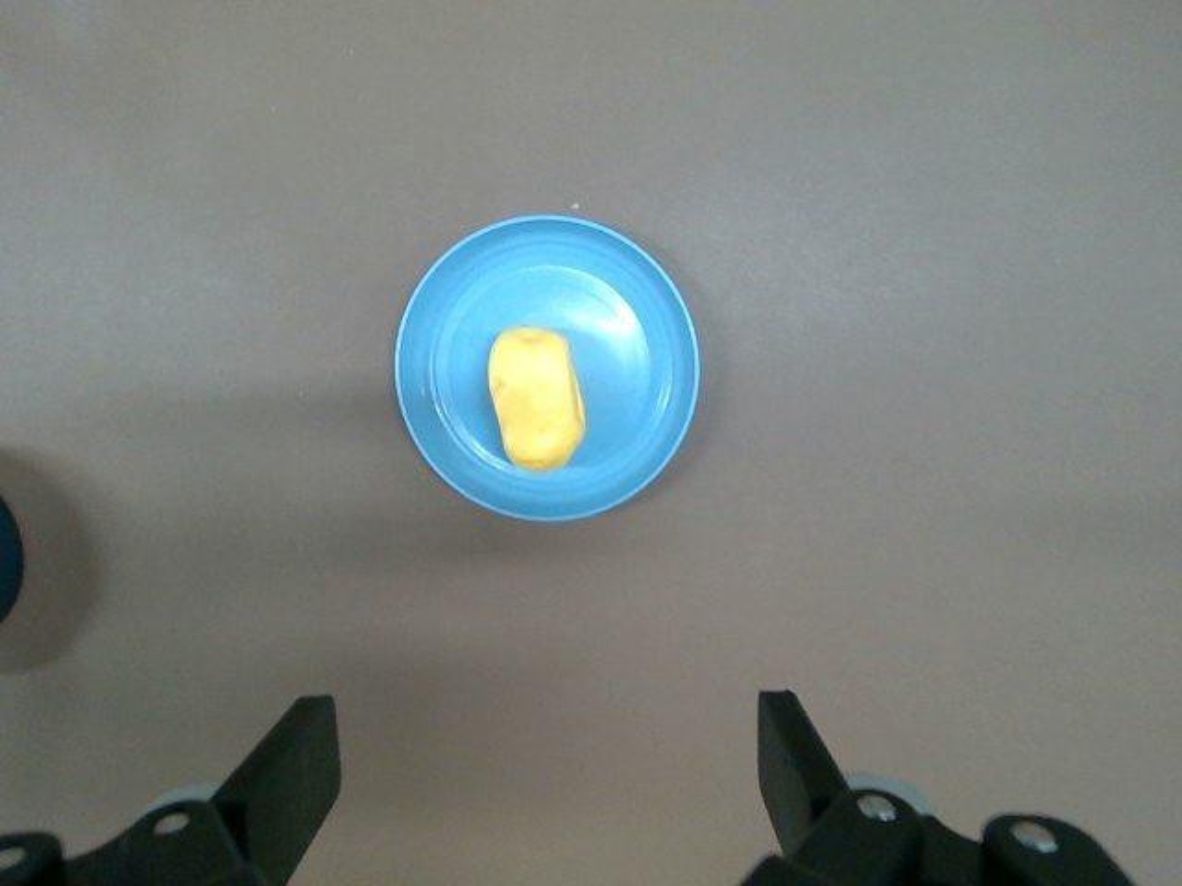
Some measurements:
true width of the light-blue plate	19.6 cm
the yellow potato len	9.1 cm
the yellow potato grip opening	5.2 cm
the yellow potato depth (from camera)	43.5 cm
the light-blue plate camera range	46.8 cm
